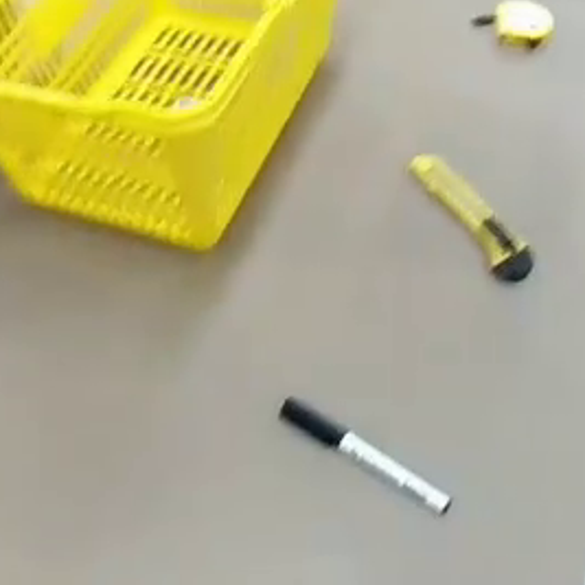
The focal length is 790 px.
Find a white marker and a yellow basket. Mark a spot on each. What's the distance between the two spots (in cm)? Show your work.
White marker: at (299, 415), depth ≈ 55.8 cm
Yellow basket: at (130, 60), depth ≈ 74.4 cm
Gap in the image plane ≈ 38.2 cm
Depth gap = 74.4 − 55.8 = 18.6 cm
Distance = √(gap in the image plane² + depth gap²) = √(38.2² + 18.6²) = 42.5 cm
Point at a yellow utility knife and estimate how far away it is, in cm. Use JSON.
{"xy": [509, 255], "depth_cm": 59.5}
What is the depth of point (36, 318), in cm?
63.0
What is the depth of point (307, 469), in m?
0.549
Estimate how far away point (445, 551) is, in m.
0.513
